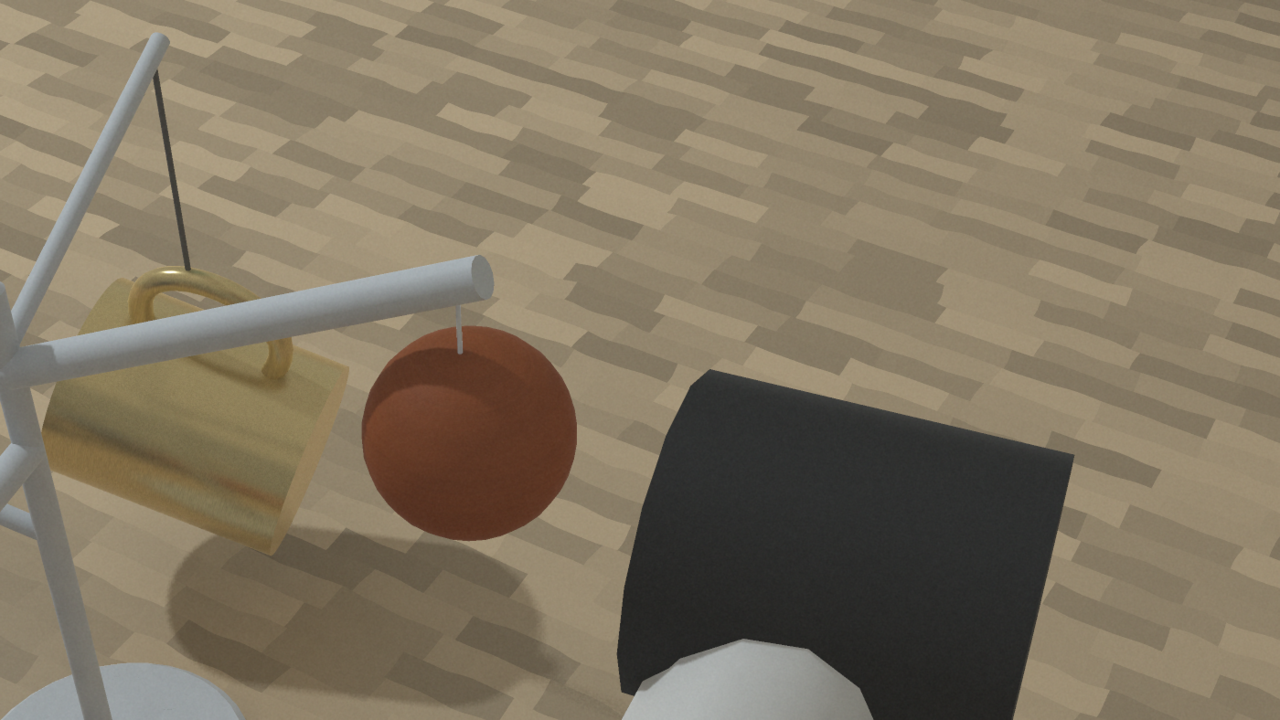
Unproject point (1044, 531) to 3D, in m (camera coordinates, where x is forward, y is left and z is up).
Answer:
(0.327, -0.069, -0.029)

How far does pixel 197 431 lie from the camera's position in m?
0.760

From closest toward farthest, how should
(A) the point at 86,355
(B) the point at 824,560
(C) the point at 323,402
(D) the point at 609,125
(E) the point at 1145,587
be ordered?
1. (B) the point at 824,560
2. (A) the point at 86,355
3. (C) the point at 323,402
4. (E) the point at 1145,587
5. (D) the point at 609,125

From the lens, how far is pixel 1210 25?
1.240m

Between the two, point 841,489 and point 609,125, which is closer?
point 841,489

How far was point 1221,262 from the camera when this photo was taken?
41.13 inches

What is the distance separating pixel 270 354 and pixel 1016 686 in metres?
0.494

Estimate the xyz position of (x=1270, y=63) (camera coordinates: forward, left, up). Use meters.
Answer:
(1.205, -0.398, 0.187)

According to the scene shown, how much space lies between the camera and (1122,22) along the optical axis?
124.0cm

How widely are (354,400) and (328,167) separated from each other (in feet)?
0.671

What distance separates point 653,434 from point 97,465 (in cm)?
27.6

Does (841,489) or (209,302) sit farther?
(209,302)

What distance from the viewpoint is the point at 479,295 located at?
1.791ft

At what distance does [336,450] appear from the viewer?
91.6cm

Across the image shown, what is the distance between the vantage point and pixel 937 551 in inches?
12.89

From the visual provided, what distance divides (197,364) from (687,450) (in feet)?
1.525

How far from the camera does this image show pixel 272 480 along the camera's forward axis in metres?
0.763
